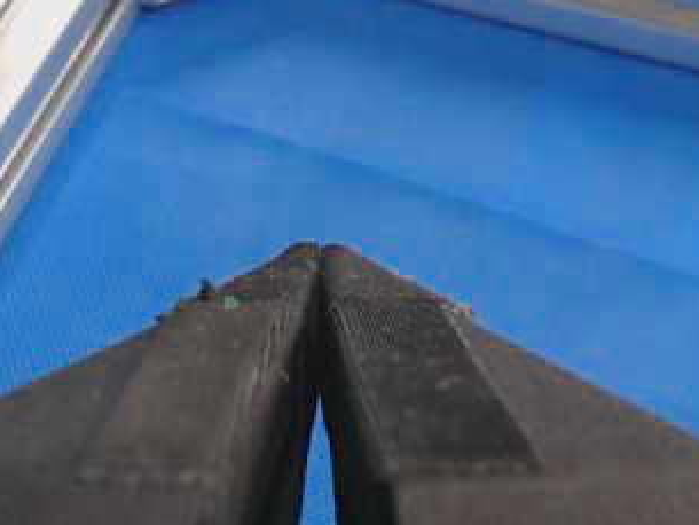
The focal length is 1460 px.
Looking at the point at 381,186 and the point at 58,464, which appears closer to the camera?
the point at 58,464

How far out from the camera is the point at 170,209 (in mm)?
314

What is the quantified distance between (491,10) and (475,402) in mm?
274

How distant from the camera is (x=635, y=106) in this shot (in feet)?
1.109

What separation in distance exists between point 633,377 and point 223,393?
201 mm

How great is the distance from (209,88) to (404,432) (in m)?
0.261

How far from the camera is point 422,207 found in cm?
31.4

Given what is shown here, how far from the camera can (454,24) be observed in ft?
1.179

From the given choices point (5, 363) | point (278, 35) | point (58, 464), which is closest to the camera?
point (58, 464)

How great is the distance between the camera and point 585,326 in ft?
0.962

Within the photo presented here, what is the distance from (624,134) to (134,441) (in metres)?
0.260

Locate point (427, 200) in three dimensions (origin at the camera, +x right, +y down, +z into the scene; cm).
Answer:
(1.7, -1.3, 31.6)

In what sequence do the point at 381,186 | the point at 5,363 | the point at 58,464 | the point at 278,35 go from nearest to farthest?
1. the point at 58,464
2. the point at 5,363
3. the point at 381,186
4. the point at 278,35

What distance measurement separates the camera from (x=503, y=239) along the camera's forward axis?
308mm

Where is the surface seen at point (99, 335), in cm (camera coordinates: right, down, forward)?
(-5.0, 1.5, 29.0)

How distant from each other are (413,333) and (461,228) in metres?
0.201

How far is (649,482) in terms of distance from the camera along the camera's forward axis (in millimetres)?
78

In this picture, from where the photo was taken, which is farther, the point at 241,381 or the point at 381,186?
the point at 381,186

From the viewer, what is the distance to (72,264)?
0.992ft

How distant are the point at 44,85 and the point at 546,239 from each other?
0.115 m

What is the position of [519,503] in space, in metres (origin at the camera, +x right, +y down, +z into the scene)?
(0.009, 0.012, 0.076)

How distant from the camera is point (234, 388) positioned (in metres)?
0.097

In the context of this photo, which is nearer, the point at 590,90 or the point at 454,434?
the point at 454,434
